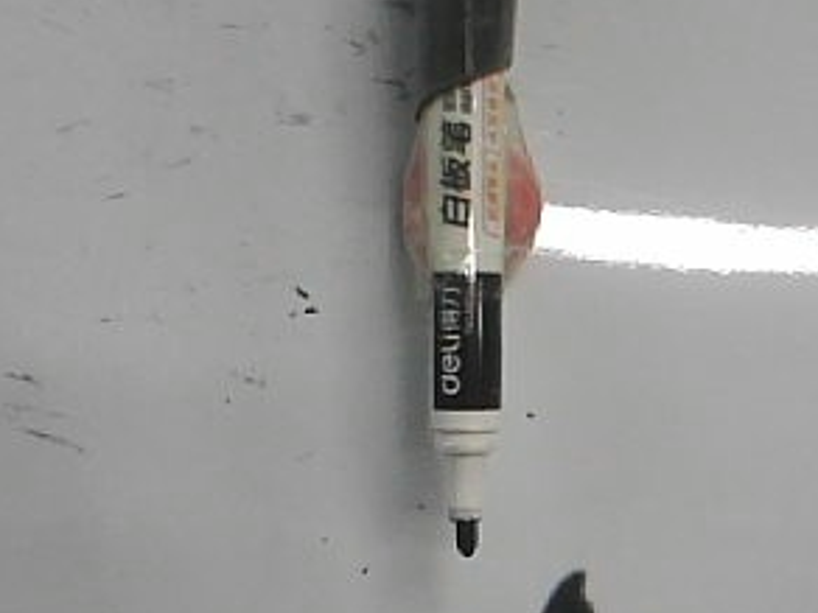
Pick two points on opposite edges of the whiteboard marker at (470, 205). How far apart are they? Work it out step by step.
Physical size ≈ 1.7 cm
Edges: (422, 206), (506, 205)
Apparent size = √((506 - 422)² + (206 - 205)²) = 84 px
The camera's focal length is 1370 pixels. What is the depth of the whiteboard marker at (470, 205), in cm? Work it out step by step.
Distance = focal length · physical size / apparent size = 1370 · 1.7 / 84 = 27.7 cm
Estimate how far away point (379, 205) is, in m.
0.296
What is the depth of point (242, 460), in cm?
29.8
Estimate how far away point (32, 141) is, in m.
0.289
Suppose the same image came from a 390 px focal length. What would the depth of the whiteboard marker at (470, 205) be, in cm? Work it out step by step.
Distance = focal length · physical size / apparent size = 390 · 1.7 / 84 = 7.9 cm
